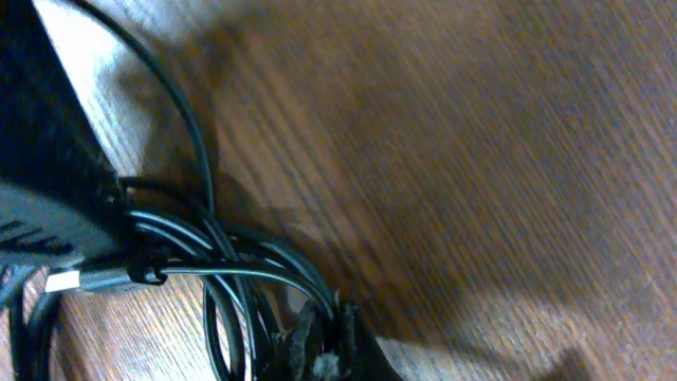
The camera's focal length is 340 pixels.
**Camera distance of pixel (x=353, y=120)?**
96 millimetres

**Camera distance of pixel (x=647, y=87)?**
88 millimetres

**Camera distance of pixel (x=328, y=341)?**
84 millimetres

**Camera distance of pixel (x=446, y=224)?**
95 millimetres

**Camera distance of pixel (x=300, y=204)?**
99 millimetres

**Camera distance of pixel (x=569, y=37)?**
90 millimetres

